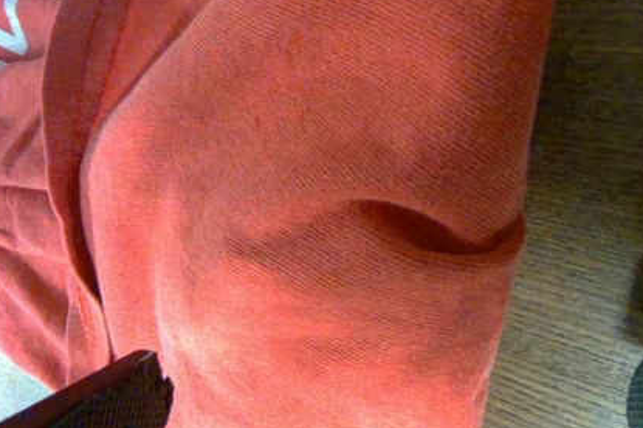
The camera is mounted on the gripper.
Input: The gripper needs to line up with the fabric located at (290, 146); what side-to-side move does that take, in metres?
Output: left: 0.021 m
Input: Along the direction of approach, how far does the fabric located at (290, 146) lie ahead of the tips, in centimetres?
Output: approx. 2.2 cm
